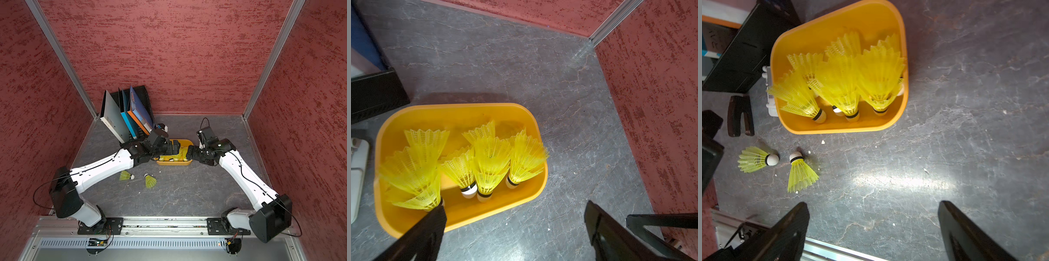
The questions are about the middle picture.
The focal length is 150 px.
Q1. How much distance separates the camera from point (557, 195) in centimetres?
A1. I'd say 34 centimetres.

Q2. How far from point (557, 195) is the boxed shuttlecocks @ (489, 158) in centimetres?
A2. 20 centimetres

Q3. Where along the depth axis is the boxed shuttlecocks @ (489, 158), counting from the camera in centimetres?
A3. That's 22 centimetres.

